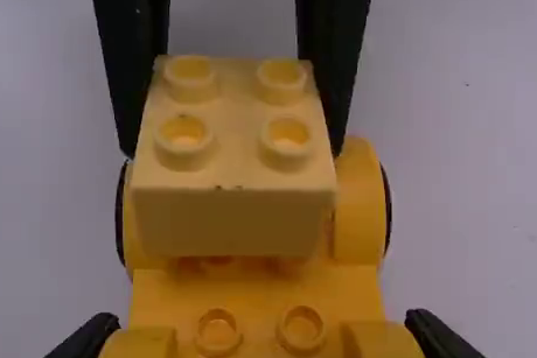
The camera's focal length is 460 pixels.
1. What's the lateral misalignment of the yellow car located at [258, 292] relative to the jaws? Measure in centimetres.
0.2 cm to the left
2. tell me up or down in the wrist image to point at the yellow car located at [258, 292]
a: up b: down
a
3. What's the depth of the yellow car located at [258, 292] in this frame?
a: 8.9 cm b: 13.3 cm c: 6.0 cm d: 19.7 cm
a
